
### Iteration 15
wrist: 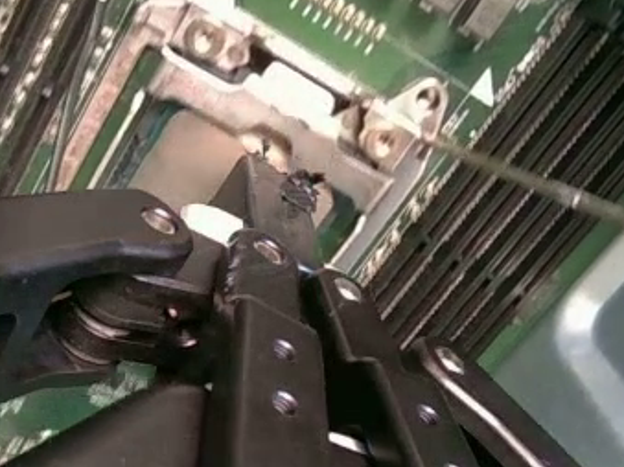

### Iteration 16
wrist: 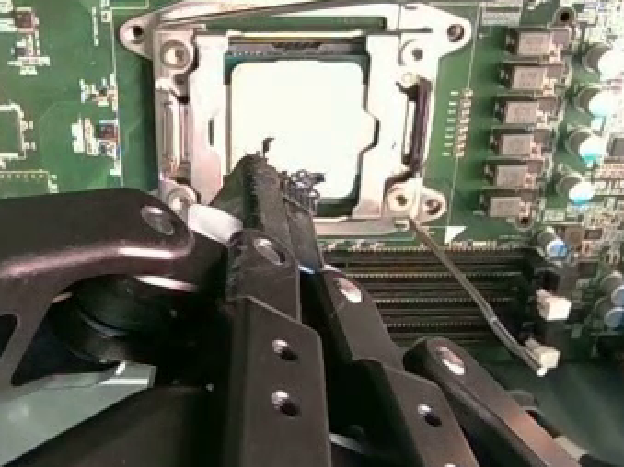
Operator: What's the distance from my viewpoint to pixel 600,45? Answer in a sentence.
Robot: The image puts pixel 600,45 at a depth of 22.8 centimetres.
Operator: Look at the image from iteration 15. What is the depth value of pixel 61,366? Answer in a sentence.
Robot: In camera coordinates, pixel 61,366 has a depth of 10.2 centimetres.
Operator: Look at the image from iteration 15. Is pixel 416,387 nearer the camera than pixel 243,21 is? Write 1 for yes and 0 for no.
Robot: 1
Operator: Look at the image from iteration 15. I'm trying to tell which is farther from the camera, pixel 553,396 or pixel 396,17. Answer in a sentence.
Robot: Seen from the camera, of pixel 553,396 and pixel 396,17 the further one is pixel 553,396.
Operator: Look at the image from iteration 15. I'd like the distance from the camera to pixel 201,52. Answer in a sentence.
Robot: The camera's distance to pixel 201,52 comes out to 15.3 centimetres.
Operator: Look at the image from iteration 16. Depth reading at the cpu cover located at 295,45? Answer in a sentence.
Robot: Relative to the camera, the cpu cover located at 295,45 sits at a depth of 21.4 centimetres.
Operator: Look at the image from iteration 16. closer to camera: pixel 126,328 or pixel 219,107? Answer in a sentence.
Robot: Of pixel 126,328 and pixel 219,107, nearest the camera position is pixel 126,328.
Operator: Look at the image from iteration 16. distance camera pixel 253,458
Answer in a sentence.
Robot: From where the picture was taken, pixel 253,458 is about 7.2 centimetres away.
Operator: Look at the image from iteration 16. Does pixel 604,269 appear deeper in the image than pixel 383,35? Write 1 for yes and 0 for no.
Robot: 1
